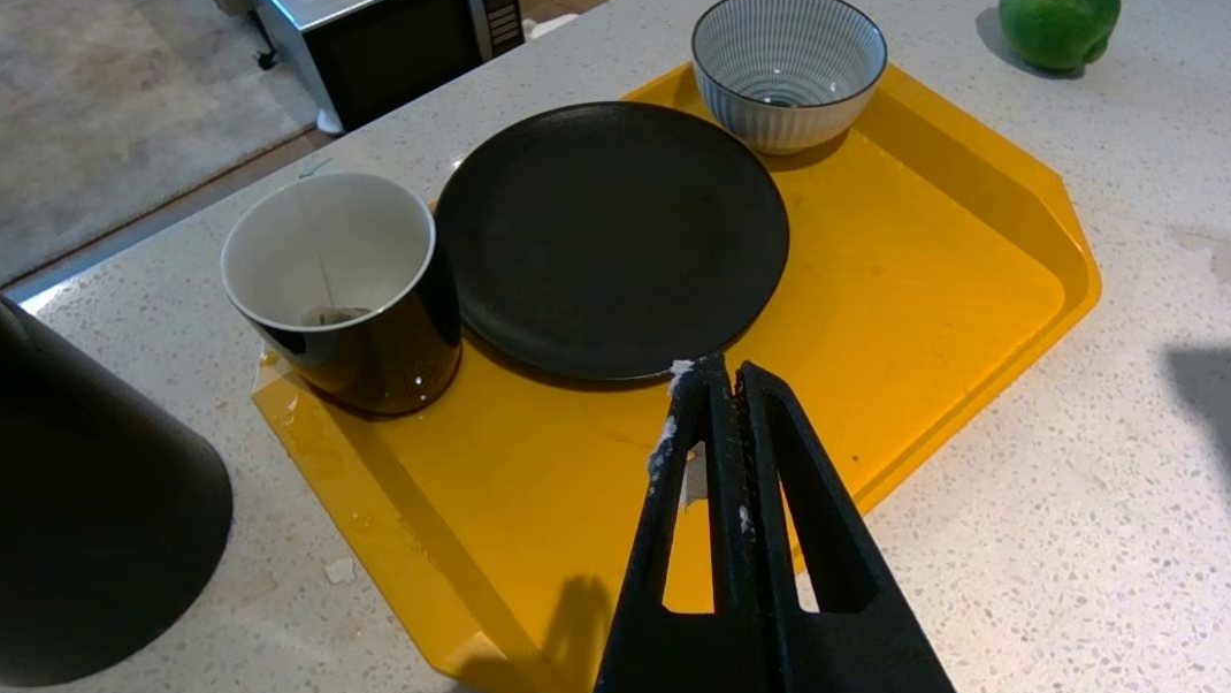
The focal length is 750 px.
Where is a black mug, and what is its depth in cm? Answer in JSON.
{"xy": [336, 272], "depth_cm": 37.2}
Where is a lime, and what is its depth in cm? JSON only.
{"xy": [1047, 28], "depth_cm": 50.1}
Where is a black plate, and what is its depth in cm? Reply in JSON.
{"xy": [612, 223], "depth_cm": 44.2}
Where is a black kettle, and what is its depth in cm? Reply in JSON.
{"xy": [76, 485], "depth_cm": 27.8}
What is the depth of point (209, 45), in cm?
199.4
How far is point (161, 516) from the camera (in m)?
0.322
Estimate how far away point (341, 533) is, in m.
0.333
